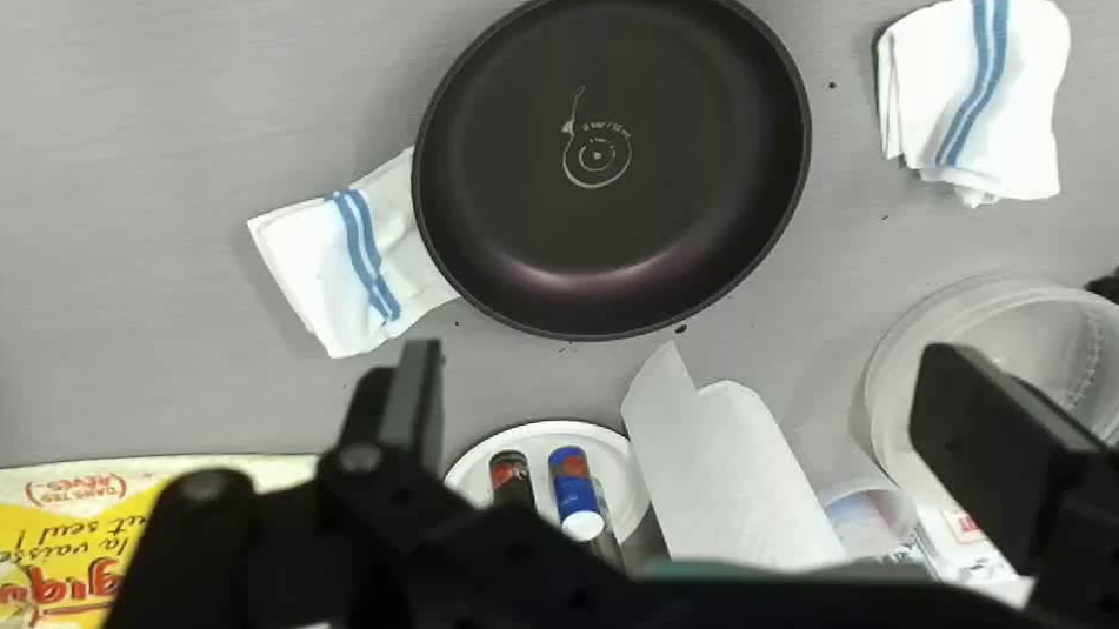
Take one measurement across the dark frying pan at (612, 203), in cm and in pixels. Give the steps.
Physical size ≈ 31.6 cm
Edge pixels: (481, 312), (741, 3)
Size in pixels = √((741 − 481)² + (312 − 3)²) = 404 px
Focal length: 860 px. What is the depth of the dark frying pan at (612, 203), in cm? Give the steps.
Depth = focal length × physical size / size in pixels = 860 × 31.6 / 404 = 67.3 cm
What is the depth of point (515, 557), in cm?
9.0
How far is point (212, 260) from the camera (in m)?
0.750
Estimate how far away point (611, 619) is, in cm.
8.2
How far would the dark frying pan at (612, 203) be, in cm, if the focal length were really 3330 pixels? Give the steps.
Depth = focal length × physical size / size in pixels = 3330 × 31.6 / 404 = 260.5 cm
